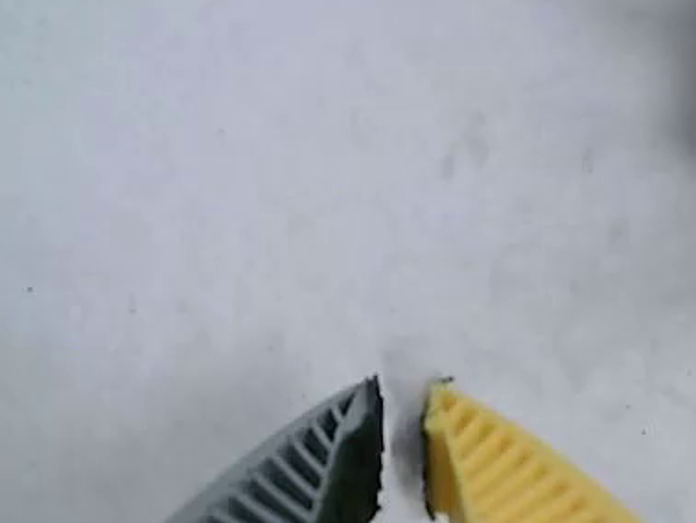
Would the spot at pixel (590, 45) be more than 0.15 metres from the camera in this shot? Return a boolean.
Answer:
True
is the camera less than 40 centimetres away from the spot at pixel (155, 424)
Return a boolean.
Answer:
True
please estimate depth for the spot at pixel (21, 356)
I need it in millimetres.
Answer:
I'd estimate 207 millimetres.
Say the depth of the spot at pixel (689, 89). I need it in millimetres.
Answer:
The camera is 232 millimetres from the spot at pixel (689, 89).
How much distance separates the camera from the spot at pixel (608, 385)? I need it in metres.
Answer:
Close to 0.187 metres.
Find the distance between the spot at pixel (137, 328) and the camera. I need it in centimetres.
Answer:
About 20.8 centimetres.
